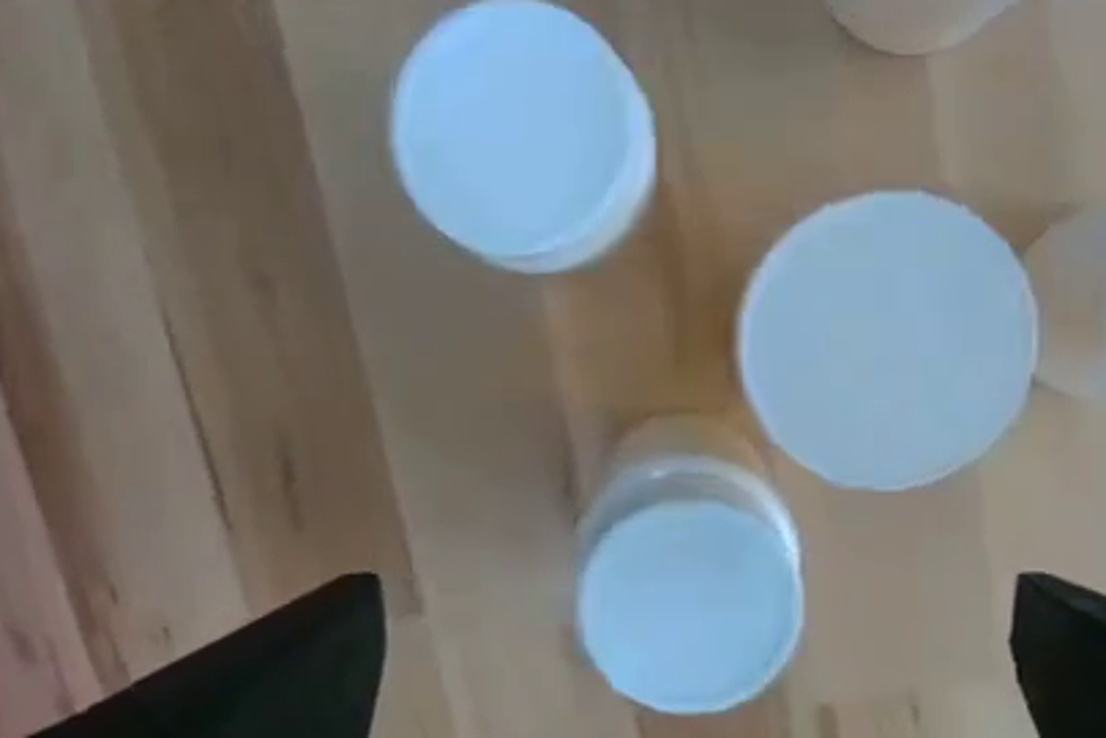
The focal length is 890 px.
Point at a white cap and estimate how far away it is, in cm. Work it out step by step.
Position in the image: (888, 318)
Endpoints: (738, 340), (1036, 340)
Span in the image = 1036 - 738 = 298 px
Real span: about 4.4 cm
Distance from the camera = focal length * real span / span in the image = 890 * 4.4 / 298 = 13.1 cm
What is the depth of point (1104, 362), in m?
0.154
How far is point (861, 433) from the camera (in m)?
0.134
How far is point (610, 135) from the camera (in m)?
0.123
